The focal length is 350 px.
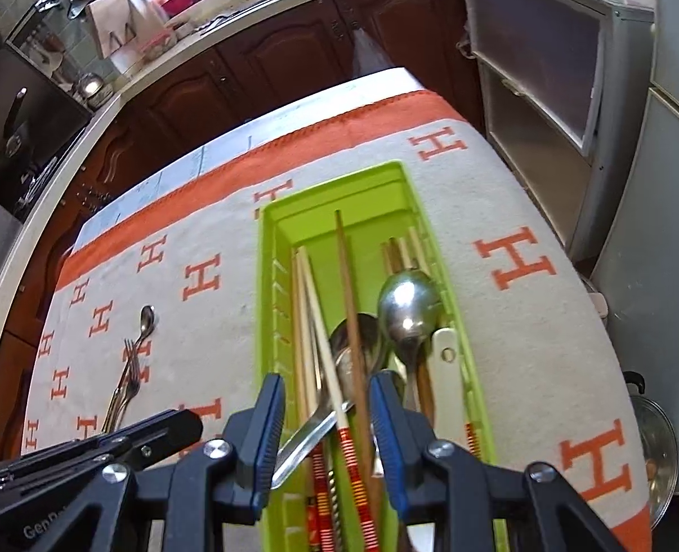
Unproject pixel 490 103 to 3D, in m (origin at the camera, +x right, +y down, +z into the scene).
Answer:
(0.501, -0.574, 0.961)

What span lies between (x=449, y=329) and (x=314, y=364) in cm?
9.6

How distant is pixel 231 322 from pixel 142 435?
0.15 meters

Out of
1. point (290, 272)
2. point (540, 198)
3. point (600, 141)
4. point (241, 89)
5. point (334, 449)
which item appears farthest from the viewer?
point (241, 89)

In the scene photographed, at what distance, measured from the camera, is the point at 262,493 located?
71 millimetres

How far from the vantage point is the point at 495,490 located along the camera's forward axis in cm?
6.6

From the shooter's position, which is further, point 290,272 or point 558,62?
point 558,62

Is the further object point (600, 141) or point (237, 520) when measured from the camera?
point (600, 141)

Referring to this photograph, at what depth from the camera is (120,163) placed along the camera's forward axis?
0.81m

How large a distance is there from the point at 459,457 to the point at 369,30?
42.63 inches

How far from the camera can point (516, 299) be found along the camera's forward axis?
0.21m

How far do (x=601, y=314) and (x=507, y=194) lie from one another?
596 mm

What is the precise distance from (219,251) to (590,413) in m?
0.34

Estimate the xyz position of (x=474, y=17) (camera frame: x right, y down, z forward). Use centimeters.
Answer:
(39.0, -74.3, 72.5)

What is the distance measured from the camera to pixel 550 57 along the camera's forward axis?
19.62 inches

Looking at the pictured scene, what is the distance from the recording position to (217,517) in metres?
0.06

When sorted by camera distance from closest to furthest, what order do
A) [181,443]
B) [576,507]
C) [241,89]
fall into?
[576,507], [181,443], [241,89]

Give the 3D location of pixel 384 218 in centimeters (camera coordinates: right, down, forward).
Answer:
(3.7, -4.7, 27.8)

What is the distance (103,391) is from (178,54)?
0.96 metres

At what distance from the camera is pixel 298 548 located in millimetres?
146

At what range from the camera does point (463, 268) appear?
0.762 ft

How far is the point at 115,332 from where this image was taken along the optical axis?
32.8 centimetres
